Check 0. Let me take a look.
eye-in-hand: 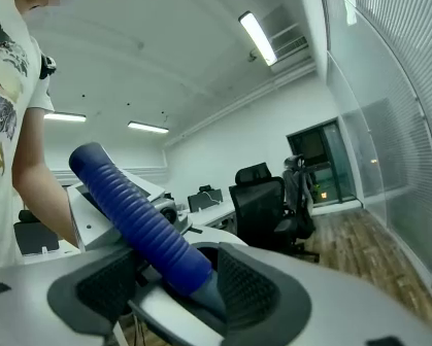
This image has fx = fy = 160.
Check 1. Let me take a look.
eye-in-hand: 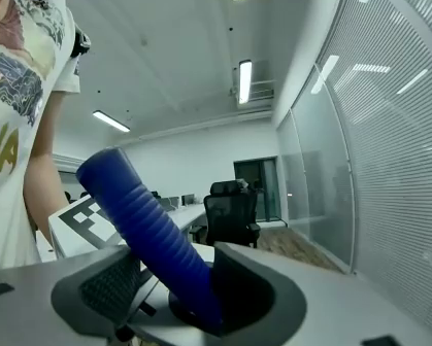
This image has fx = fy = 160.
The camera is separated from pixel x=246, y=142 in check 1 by 4.47 m.
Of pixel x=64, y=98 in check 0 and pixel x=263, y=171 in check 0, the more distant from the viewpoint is pixel x=64, y=98 in check 0.
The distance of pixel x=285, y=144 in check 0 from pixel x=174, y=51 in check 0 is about 3.14 m.
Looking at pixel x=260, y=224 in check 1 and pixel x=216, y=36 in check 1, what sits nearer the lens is pixel x=216, y=36 in check 1.
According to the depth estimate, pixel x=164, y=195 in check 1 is 4.53 m from the camera.
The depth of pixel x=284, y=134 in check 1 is 3.59 m.
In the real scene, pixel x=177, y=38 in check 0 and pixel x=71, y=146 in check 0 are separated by 3.65 m, point to point.
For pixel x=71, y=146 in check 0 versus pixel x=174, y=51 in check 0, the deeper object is pixel x=71, y=146 in check 0.
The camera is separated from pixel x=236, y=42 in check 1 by 2.59 m.
